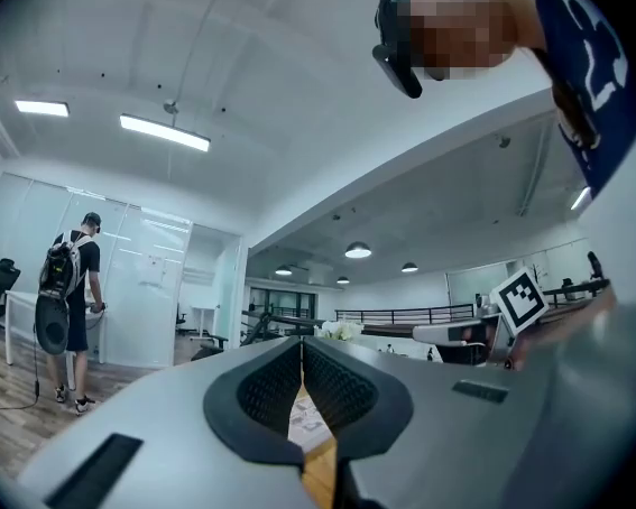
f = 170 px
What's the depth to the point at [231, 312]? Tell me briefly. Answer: The estimated depth of the point at [231, 312] from the camera is 260.9cm.
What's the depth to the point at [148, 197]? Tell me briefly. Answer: The estimated depth of the point at [148, 197] from the camera is 197.5cm.
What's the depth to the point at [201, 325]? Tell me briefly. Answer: The estimated depth of the point at [201, 325] from the camera is 419.8cm.
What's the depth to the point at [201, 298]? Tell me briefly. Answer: The estimated depth of the point at [201, 298] from the camera is 418.5cm.
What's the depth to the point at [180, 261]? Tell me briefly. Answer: The estimated depth of the point at [180, 261] from the camera is 221.4cm.
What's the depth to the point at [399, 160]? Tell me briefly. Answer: The estimated depth of the point at [399, 160] from the camera is 117.2cm.
